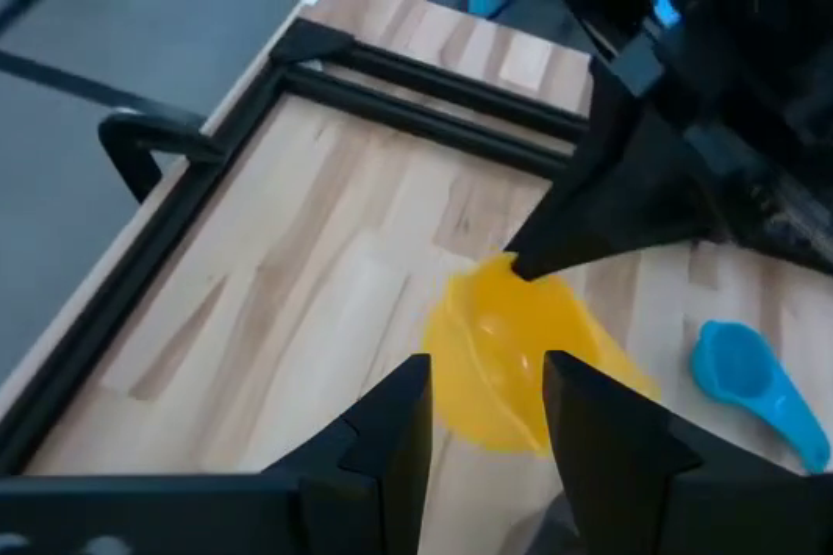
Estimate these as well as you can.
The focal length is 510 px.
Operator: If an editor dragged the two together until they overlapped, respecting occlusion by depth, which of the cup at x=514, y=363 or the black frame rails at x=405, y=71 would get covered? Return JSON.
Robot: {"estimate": "the black frame rails"}
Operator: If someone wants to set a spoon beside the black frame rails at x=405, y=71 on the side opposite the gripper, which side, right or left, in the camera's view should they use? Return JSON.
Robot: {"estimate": "left"}
